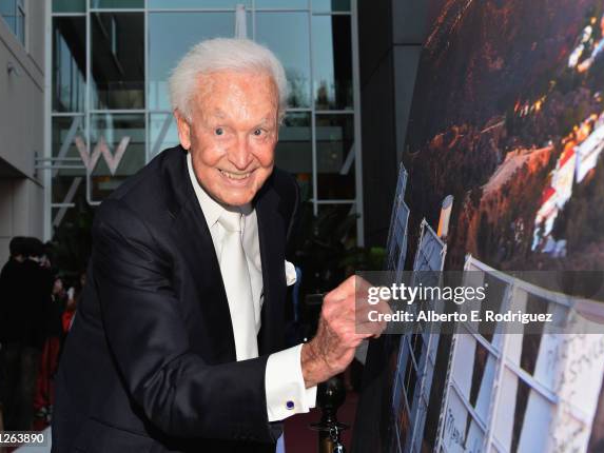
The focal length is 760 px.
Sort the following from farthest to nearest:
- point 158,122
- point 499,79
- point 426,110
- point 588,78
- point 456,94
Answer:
1. point 158,122
2. point 426,110
3. point 456,94
4. point 499,79
5. point 588,78

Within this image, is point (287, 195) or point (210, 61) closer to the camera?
point (210, 61)

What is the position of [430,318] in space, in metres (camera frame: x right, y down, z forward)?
(0.22, 0.16, 1.31)

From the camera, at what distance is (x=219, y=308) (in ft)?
5.51

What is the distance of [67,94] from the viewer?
51.1 feet

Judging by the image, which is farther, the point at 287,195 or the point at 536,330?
the point at 287,195

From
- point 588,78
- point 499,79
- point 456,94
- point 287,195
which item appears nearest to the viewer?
point 588,78

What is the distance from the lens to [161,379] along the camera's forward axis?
138cm

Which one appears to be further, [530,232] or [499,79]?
[499,79]

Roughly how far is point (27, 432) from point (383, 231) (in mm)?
6915

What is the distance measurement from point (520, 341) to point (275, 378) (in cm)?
58

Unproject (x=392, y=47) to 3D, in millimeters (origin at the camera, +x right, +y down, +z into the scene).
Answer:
(1353, -2667, 11321)

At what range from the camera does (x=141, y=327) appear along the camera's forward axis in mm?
1448

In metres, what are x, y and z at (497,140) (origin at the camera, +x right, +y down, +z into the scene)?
(0.27, -0.12, 1.06)

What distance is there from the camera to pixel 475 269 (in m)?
1.08

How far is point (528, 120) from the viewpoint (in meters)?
0.94

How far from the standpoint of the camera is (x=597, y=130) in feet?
2.44

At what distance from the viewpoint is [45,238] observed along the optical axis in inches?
605

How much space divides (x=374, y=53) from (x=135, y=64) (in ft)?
18.1

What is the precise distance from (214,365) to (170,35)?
15158mm

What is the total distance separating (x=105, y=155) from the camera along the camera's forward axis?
14.9 m

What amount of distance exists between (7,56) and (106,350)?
38.9 feet

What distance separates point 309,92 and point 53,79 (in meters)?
5.27
